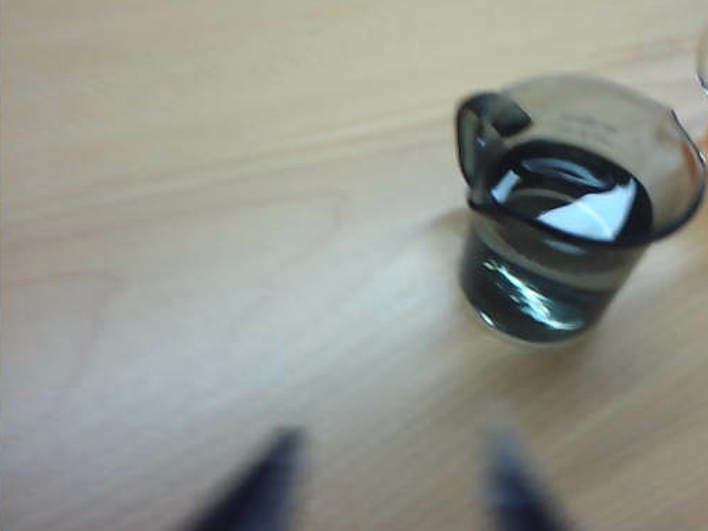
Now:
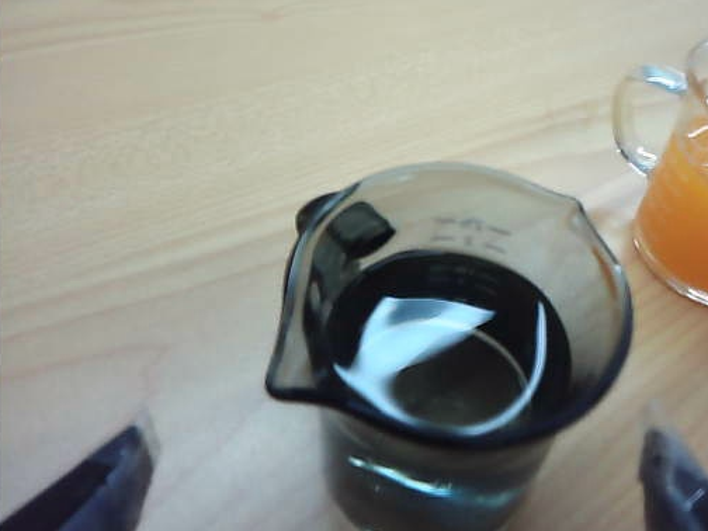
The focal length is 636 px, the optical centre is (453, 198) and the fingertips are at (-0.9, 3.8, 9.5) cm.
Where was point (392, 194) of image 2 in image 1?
[536, 95]
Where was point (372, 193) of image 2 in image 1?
[523, 92]
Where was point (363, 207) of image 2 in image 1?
[513, 102]
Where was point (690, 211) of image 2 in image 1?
out of view
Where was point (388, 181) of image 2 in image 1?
[534, 85]
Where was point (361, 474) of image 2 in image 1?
[490, 275]
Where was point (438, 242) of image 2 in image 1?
[561, 134]
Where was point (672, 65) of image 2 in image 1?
out of view
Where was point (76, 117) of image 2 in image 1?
[258, 18]
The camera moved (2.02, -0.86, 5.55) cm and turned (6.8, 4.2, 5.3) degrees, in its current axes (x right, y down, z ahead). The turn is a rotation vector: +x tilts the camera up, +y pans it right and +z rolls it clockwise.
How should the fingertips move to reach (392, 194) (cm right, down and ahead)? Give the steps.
Match in image 1: (536, 95)
Lens distortion: small
Corrected for the turn = (536, 95) rotated by (-6.8, -4.2, -5.3) degrees = (482, 167)
Disparity in x = 482 - 392 = 90 px
Pixels from centre = 482 - 453 = 29 px
Depth = (focal length * move right - pixels from centre * move ahead) / disparity = (636 * 2.02 - 29 * 5.55) / 90 = (1284.72 - 160.95) / 90 = 1123.77 / 90 = 12.5 cm
Right of the camera = (x - centre x) * depth / focal length = (392 - 453) * 12.5 / 636 = -1.2 cm
Down from the camera = (y - centre y) * depth / focal length = (194 - 198) * 12.5 / 636 = -0.1 cm
Offset = (right, down, depth) - fingertips = (-1.2, -0.1, 12.5) - (-0.9, 3.8, 9.5) = (-0.3, -3.9, 3.0) cm
Would closing now pinch that exact spot? no
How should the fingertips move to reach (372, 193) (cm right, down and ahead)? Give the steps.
Match in image 1: (523, 92)
Lens distortion: small
Corrected for the turn = (523, 92) rotated by (-6.8, -4.2, -5.3) degrees = (469, 165)
Disparity in x = 469 - 372 = 97 px
Pixels from centre = 469 - 453 = 16 px
Depth = (focal length * move right - pixels from centre * move ahead) / disparity = (636 * 2.02 - 16 * 5.55) / 97 = (1284.72 - 88.8) / 97 = 1195.92 / 97 = 12.3 cm
Right of the camera = (x - centre x) * depth / focal length = (372 - 453) * 12.3 / 636 = -1.6 cm
Down from the camera = (y - centre y) * depth / focal length = (193 - 198) * 12.3 / 636 = -0.1 cm
Offset = (right, down, depth) - fingertips = (-1.6, -0.1, 12.3) - (-0.9, 3.8, 9.5) = (-0.7, -3.9, 2.8) cm
Would closing now pinch that exact spot? no
